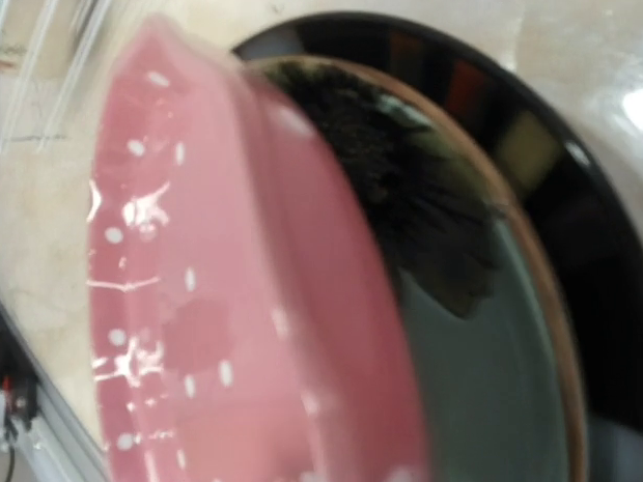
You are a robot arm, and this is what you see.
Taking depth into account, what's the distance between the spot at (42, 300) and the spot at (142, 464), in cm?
30.0 cm

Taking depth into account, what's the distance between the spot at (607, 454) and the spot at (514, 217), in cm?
4.7 cm

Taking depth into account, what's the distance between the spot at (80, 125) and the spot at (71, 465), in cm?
28.3 cm

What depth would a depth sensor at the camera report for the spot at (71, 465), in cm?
40.5 cm

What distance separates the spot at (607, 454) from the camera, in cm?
8.6 cm

